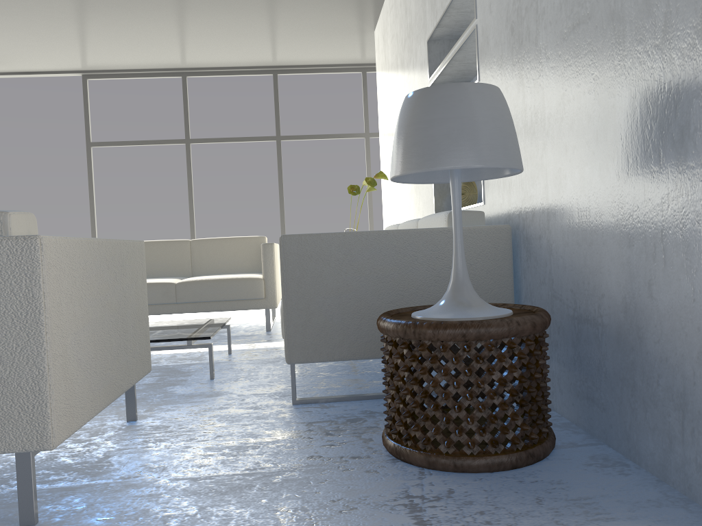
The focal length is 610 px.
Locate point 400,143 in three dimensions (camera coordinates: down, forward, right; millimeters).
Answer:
(-303, 1542, 124)

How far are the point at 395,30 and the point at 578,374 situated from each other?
11.1 feet

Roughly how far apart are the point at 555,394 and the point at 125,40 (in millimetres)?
5097

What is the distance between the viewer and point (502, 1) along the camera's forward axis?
2160 millimetres

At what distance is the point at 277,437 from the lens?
5.74 feet

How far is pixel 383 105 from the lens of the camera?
17.2 feet

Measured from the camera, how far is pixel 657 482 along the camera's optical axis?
1.31m

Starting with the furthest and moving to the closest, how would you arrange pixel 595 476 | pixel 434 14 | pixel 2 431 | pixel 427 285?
pixel 434 14 > pixel 427 285 > pixel 595 476 > pixel 2 431

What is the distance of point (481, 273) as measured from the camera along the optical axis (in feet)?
6.88

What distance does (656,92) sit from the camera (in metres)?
1.27

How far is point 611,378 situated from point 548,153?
694 millimetres

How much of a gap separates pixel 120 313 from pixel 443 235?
106 centimetres

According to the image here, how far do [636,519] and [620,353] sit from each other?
0.43 meters

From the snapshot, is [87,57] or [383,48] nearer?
[383,48]

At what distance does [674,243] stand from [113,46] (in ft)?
18.4

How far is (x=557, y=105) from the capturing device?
1754 mm

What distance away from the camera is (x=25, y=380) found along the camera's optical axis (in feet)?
4.00

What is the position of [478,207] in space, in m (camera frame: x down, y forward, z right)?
(-0.23, 2.58, 0.54)

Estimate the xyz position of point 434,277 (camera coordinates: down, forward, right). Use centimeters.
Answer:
(5, 208, 29)

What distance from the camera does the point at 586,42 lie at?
156 cm

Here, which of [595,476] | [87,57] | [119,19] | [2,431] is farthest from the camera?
[87,57]

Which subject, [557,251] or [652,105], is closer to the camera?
[652,105]

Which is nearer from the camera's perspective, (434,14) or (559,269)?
(559,269)
